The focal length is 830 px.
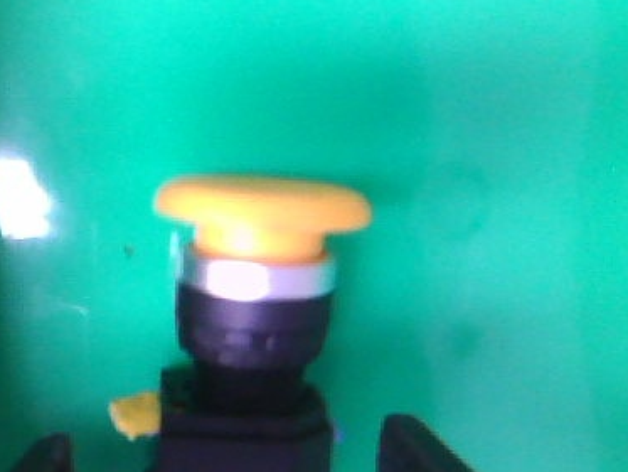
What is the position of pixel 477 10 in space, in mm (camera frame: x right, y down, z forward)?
(33, -46, 177)

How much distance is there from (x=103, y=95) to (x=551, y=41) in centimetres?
9.3

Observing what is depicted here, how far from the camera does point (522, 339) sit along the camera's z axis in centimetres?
18.5

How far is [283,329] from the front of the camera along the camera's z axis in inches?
5.54

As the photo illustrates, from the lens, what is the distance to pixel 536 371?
186mm

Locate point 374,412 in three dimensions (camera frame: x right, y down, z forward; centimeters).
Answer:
(1.3, 3.8, 17.9)

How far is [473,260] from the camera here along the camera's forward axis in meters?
0.181

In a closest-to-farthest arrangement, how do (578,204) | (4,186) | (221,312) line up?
(221,312) → (4,186) → (578,204)

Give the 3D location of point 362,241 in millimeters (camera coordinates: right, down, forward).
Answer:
(10, 1, 175)

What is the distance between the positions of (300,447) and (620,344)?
8.3cm

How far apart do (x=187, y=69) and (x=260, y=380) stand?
0.064 metres

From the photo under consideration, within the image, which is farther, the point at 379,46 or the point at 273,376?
the point at 379,46

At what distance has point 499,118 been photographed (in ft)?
0.591

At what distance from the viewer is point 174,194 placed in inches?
5.67

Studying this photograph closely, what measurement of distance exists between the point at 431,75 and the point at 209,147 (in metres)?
0.048

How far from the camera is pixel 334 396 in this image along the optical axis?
0.177 metres

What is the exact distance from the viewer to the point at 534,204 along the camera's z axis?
18.3 centimetres

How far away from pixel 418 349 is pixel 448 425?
18 mm

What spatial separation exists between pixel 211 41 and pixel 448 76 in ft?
0.163

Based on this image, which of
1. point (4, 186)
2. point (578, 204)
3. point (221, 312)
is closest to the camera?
point (221, 312)

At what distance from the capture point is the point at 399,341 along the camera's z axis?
17.9 centimetres

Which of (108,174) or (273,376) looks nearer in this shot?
(273,376)

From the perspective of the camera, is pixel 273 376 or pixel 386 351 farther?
pixel 386 351
